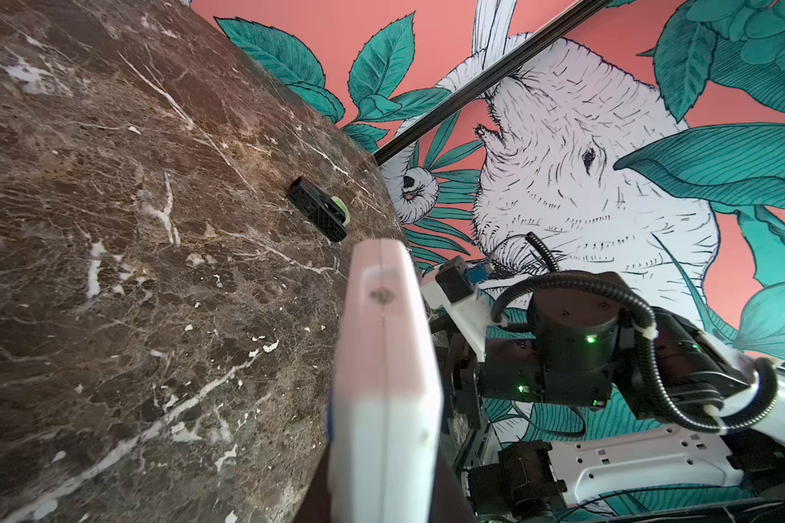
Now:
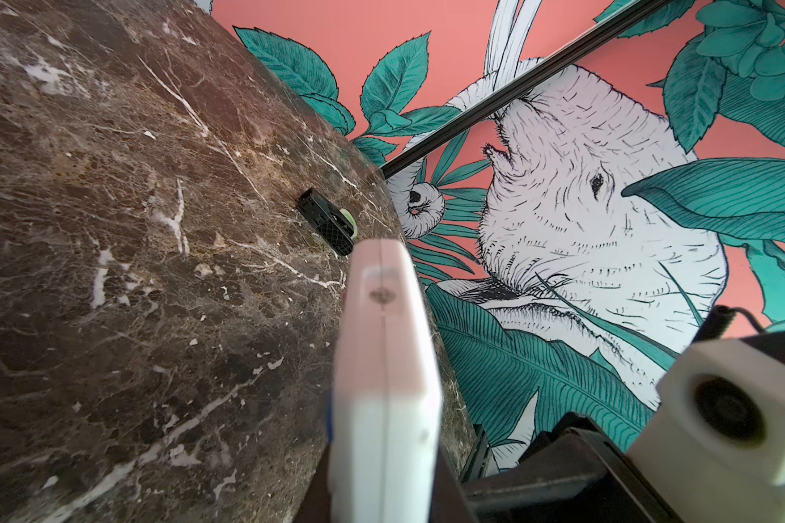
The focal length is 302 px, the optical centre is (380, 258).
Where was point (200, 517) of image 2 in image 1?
[203, 488]
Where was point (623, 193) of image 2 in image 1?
[615, 166]
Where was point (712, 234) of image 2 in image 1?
[704, 202]
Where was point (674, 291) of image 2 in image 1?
[667, 261]
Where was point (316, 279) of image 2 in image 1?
[309, 266]
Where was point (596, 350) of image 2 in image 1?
hidden
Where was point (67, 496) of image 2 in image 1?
[75, 468]
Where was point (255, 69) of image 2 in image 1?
[239, 60]
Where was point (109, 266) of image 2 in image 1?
[102, 258]
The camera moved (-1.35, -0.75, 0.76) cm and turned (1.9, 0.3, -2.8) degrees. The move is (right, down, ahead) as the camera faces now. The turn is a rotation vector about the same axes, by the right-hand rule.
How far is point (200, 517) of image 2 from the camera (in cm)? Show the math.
Match in image 1: (203, 488)
Lens distortion: small, but non-square pixels can throw off triangulation
Estimated depth ≈ 18.9 cm
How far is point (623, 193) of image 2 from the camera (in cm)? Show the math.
Match in image 1: (615, 166)
Lens distortion: small
With the camera's turn undone = (615, 166) rotated by (-1.9, -0.3, 2.8) degrees = (614, 189)
Shift in x = 614 − 623 = -9 px, too small to triangulate
Estimated depth ≈ 69.2 cm
